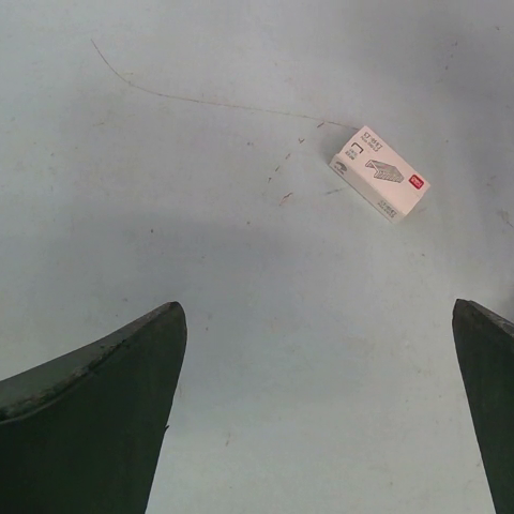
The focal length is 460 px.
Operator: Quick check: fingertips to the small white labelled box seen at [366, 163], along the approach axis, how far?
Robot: 13.2 centimeters
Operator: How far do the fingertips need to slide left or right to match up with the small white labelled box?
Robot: 2.7 centimeters right
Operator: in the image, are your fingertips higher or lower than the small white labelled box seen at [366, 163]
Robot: lower
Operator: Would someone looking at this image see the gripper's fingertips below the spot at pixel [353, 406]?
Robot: no
